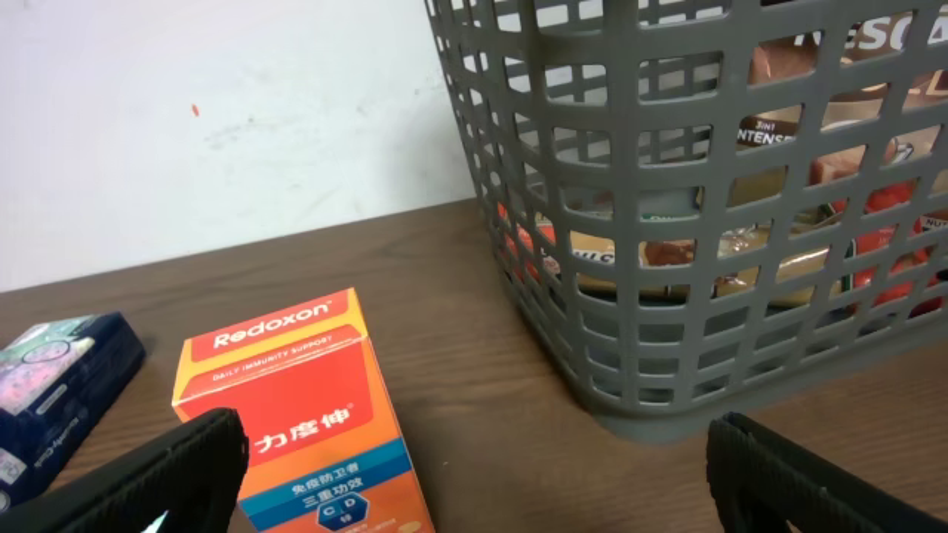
left or right from the fingertips to the orange box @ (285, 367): left
fingertips → the basket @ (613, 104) (centimetres): 12
fingertip approach distance the orange box (centimetres): 6
